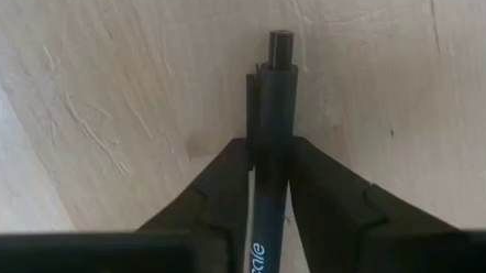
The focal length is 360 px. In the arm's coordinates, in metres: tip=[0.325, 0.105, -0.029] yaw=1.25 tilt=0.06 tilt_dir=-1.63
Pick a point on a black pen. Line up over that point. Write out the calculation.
Black pen: pixel (272, 106)
Where the gripper would land: (270, 155)
Offset right in the picture ≈ -0.002 m
Offset up in the picture ≈ 0.024 m
Picture right, in the arm's axes = (cos(yaw), sin(yaw)) = (cos(1.25), sin(1.25)) = (0.315, 0.949)
Picture up, in the arm's axes = (-sin(yaw), cos(yaw)) = (-0.949, 0.315)
Move = offset right · picture right + offset up · picture up = -0.002 · (0.315, 0.949) + 0.024 · (-0.949, 0.315) = (-0.023, 0.006) m
Target = tip + move = (0.325, 0.105) + (-0.023, 0.006) = (0.302, 0.111) m
Length of the move = √((-0.023)² + 0.006²) = 0.024 m
Lined up already (within 0.02 m)? 0.024 ≥ 0.02, so no
